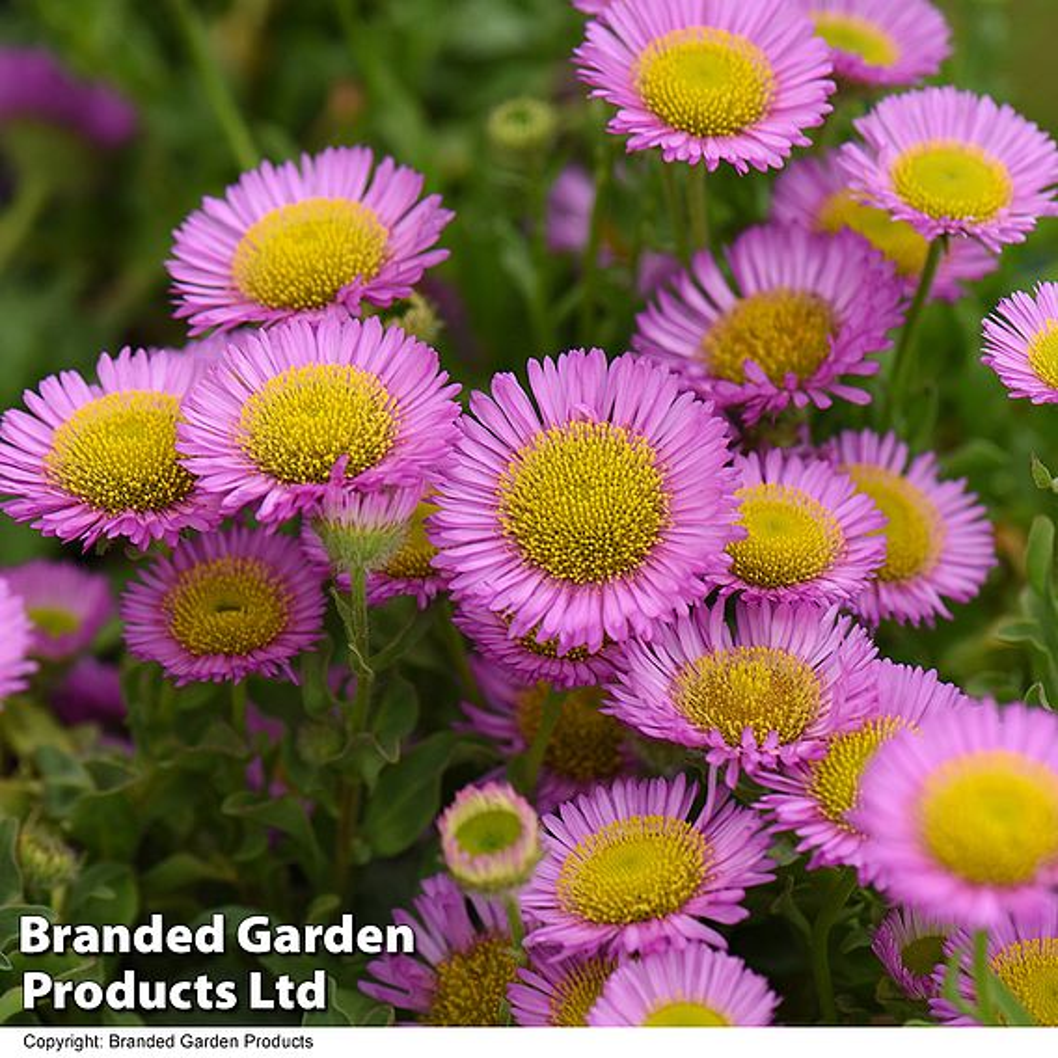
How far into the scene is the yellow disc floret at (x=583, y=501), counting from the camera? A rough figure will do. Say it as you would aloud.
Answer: two hundred ninety-six millimetres
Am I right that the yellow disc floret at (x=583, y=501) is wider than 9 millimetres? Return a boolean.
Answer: true
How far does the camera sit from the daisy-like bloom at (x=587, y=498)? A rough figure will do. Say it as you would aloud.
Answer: two hundred ninety-six millimetres
